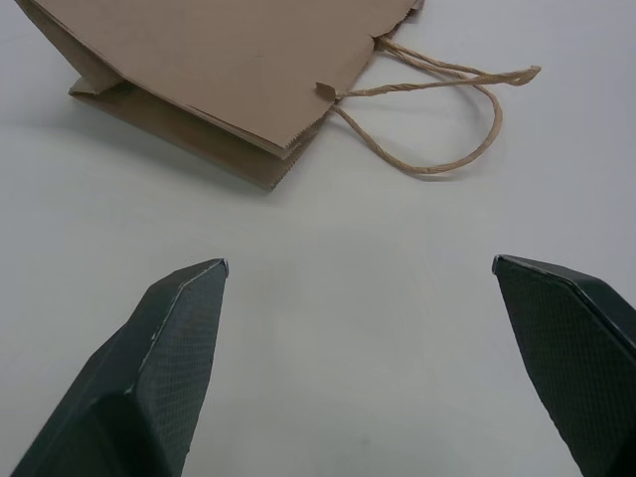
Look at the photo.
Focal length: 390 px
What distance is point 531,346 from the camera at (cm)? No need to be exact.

9 cm

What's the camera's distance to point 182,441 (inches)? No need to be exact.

3 in

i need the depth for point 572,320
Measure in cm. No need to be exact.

7 cm

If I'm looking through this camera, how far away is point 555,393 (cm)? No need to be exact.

8 cm

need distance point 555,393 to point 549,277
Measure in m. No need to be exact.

0.02 m

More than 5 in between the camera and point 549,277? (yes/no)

no

